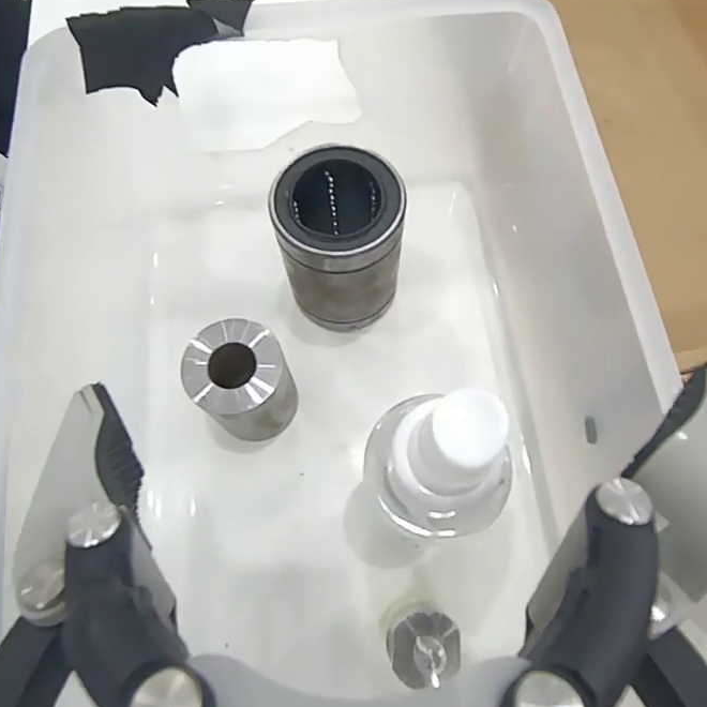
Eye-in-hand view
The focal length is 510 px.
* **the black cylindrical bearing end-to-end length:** 78 mm
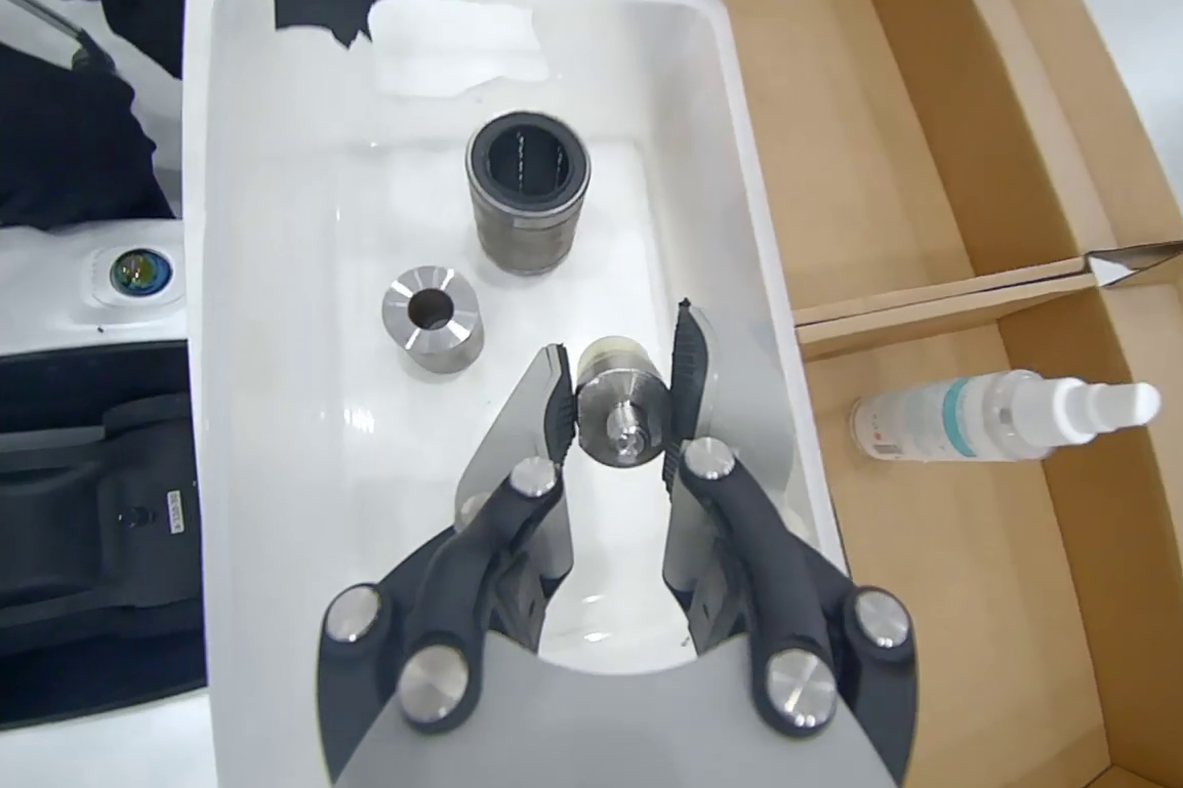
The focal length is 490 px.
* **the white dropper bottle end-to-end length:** 136 mm
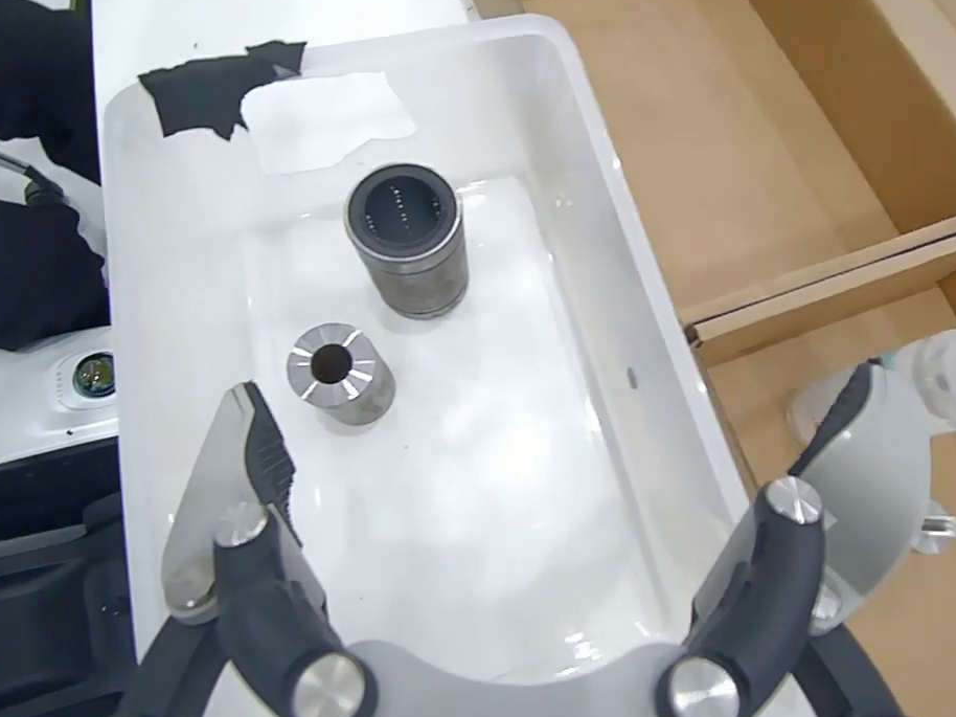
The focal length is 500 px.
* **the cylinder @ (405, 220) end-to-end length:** 75 mm
